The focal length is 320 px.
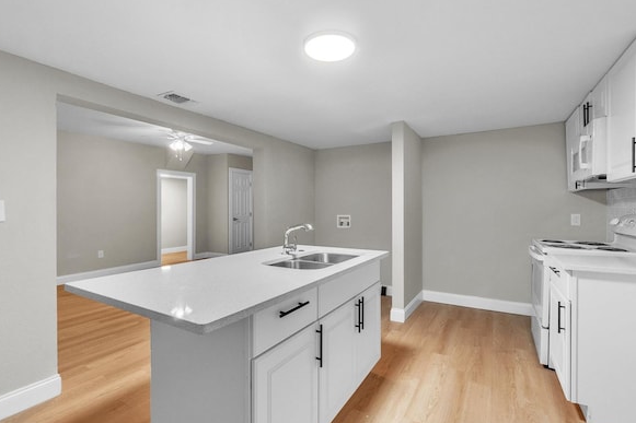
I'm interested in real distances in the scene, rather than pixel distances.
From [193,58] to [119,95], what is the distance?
94 cm

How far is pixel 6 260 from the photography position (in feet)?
6.54

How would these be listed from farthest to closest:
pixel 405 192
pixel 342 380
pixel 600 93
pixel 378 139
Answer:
pixel 378 139, pixel 405 192, pixel 600 93, pixel 342 380

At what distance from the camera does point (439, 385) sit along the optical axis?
2.32 m

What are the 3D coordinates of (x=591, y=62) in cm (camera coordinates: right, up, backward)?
(187, 102, -220)

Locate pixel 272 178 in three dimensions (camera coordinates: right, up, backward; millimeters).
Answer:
(-630, 451, -4390)

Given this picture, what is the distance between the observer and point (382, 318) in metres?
3.75

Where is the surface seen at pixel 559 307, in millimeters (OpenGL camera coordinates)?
(1597, -636, -2129)

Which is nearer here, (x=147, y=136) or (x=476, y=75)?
(x=476, y=75)

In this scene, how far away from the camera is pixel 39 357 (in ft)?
6.98

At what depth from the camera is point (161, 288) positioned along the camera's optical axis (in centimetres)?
146

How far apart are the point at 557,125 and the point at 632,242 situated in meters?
1.69

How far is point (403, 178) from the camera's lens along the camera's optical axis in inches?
142

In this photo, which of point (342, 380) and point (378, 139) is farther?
point (378, 139)

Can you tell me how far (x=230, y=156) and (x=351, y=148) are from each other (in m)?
3.33

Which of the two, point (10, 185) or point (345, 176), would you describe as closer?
point (10, 185)

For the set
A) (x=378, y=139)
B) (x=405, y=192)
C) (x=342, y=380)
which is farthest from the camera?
(x=378, y=139)

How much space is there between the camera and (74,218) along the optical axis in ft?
16.9

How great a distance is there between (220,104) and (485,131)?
322 cm

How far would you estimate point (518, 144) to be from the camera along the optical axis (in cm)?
390

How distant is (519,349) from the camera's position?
9.53 feet

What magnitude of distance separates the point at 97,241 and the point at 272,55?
16.6 ft

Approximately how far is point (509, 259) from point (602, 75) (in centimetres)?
226
